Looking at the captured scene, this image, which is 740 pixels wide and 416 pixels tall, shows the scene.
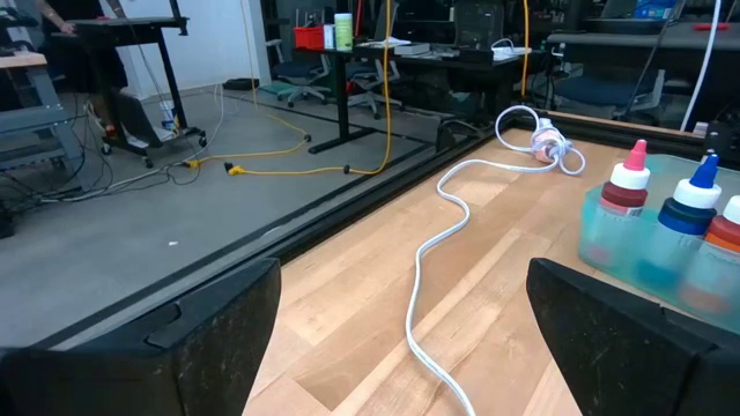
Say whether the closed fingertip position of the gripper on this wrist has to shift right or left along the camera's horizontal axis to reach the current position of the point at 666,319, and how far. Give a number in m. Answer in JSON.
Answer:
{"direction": "right", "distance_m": 0.044}

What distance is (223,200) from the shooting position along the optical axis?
7.206 ft

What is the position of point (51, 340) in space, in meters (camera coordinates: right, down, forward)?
(-1.123, 0.445, 1.293)

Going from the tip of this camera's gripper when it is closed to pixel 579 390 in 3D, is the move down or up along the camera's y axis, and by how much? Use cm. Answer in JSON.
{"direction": "down", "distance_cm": 2.1}

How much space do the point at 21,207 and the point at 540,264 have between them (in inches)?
112.99

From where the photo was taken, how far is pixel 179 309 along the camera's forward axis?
7.2 cm

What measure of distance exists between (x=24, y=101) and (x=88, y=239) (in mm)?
913

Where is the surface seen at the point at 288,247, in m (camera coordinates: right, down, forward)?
(-0.088, 0.036, 0.388)

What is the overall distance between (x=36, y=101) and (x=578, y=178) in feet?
8.918

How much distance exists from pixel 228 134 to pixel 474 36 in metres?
2.169

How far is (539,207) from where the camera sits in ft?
1.556

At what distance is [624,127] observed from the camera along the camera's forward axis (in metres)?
0.721

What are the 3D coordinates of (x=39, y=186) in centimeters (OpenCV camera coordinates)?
(-208.2, -16.4, 231.2)

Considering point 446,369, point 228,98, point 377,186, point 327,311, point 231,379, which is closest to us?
point 231,379

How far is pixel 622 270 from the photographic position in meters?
0.338

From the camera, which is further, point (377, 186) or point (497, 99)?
point (497, 99)

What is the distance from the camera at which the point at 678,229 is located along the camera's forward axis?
30.0 centimetres

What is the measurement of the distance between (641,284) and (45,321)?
5.932 feet

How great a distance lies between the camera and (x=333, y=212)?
1.481ft

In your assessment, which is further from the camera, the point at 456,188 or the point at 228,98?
the point at 228,98

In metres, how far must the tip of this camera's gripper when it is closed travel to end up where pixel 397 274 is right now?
0.258

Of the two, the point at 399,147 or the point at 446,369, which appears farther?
the point at 399,147

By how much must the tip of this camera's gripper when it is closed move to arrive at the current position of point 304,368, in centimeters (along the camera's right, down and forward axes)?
(-6.0, 9.5, 16.4)

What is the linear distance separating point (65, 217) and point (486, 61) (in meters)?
2.477

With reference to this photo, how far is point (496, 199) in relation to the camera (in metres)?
0.495

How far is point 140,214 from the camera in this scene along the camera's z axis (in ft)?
6.731

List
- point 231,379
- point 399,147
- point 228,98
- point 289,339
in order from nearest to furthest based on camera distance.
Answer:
1. point 231,379
2. point 289,339
3. point 399,147
4. point 228,98
